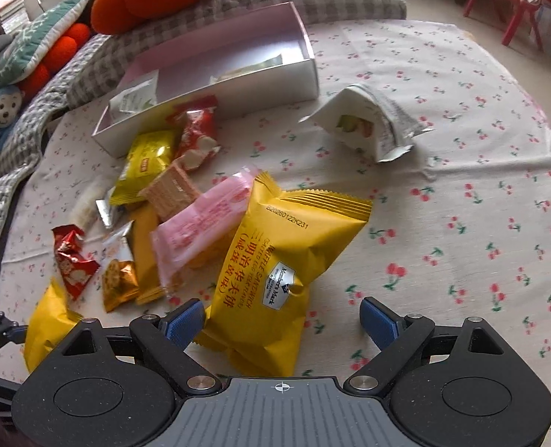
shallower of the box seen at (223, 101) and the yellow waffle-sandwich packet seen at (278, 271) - the yellow waffle-sandwich packet
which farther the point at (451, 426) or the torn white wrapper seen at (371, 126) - the torn white wrapper seen at (371, 126)
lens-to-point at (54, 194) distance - 31.5cm
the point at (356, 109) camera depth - 18.1cm
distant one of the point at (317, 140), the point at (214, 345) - the point at (317, 140)
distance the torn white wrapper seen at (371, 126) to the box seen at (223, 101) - 14.0cm
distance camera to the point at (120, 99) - 25.2cm
